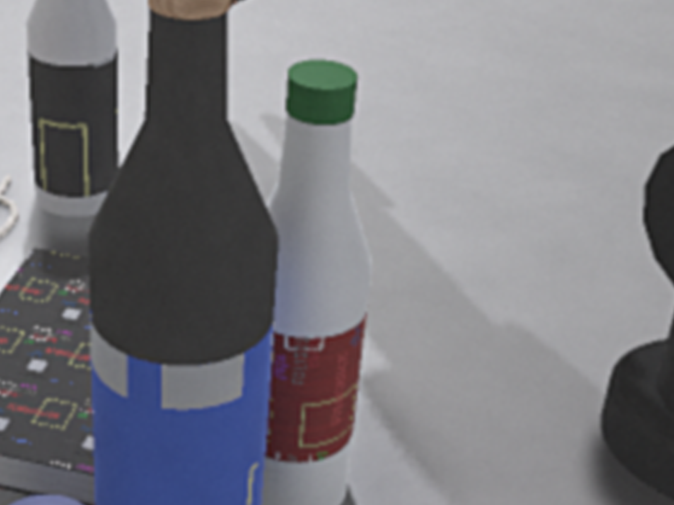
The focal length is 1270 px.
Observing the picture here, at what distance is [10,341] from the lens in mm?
703

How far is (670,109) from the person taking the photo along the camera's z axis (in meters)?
1.087

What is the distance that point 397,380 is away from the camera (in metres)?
0.742

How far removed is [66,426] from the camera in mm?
647

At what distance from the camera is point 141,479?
0.526 m

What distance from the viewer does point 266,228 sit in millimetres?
495
